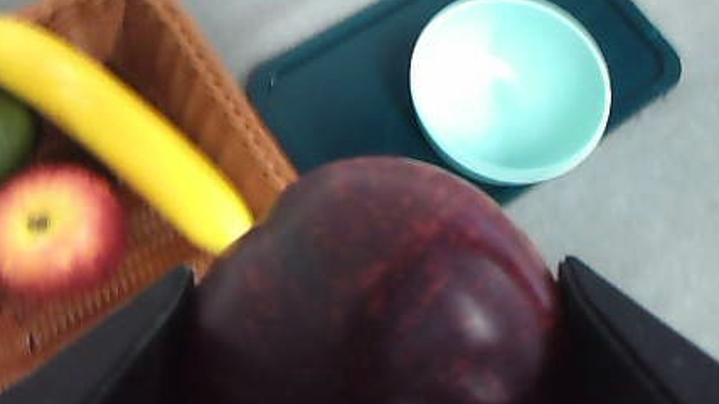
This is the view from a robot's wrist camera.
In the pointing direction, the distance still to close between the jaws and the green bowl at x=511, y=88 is 0.37 m.
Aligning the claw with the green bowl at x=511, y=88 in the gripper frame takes 0.09 m right and 0.10 m down.
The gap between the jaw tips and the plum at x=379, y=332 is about 0.03 m.
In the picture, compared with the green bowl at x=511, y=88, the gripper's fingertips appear lower.
